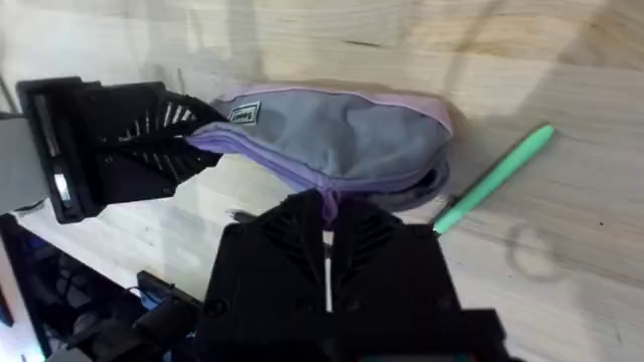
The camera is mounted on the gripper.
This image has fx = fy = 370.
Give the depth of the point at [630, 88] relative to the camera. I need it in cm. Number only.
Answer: 21.4
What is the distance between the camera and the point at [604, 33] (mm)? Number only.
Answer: 211
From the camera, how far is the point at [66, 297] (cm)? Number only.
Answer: 230.6
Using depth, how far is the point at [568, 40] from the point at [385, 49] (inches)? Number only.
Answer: 4.6
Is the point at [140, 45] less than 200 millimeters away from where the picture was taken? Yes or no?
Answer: No
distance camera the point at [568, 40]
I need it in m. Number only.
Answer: 0.221
